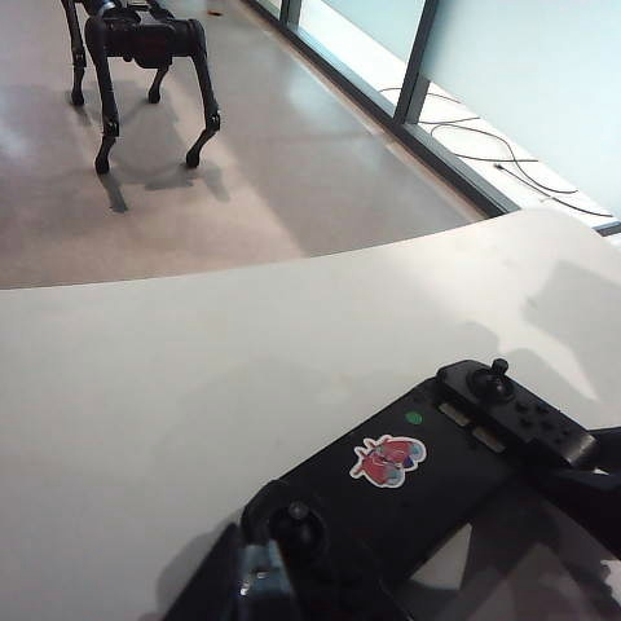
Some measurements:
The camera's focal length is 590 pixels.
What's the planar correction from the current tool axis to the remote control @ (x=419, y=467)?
right 76 millimeters, then down 165 millimeters

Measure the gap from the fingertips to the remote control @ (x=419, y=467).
approximately 263 millimeters

